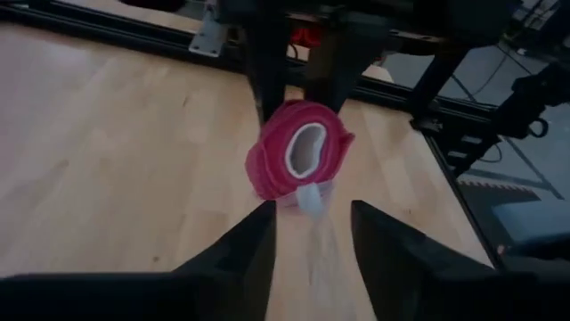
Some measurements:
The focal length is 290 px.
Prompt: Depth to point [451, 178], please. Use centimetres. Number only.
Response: 47.1

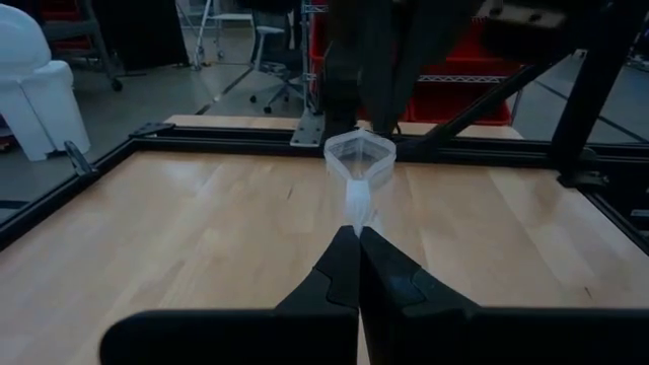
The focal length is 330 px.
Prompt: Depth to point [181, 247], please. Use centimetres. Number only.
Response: 37.3

